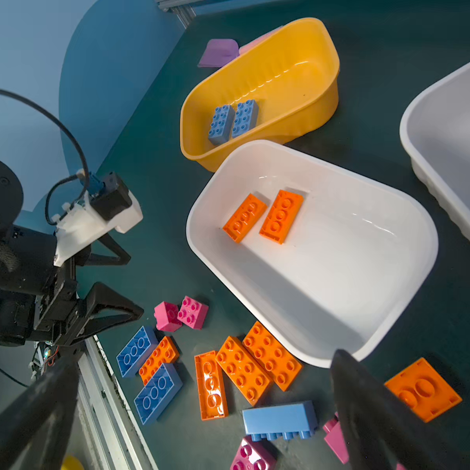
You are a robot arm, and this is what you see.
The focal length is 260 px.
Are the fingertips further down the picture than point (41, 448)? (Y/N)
N.
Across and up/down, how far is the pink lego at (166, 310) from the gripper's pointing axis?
Move 4.3 cm to the left and 19.3 cm down.
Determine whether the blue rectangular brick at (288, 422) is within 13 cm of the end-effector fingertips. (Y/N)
N
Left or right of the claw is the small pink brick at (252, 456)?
Easy: right.
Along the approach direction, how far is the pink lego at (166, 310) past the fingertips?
21.8 cm.
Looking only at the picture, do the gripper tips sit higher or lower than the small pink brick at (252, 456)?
In the picture, the gripper tips appear higher than the small pink brick at (252, 456).
